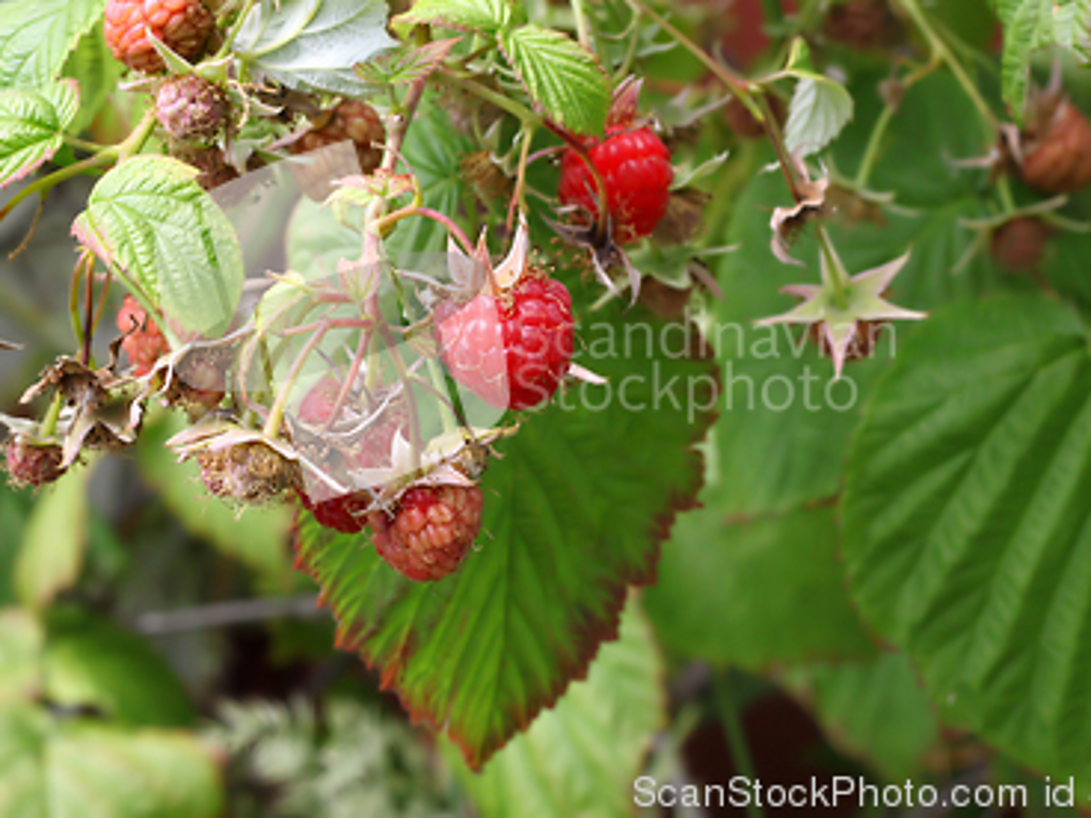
In reality, the ripe red raspberry at 508,342 is 1.7 centimetres wide.
The depth of the ripe red raspberry at 508,342 is 19.6 centimetres.
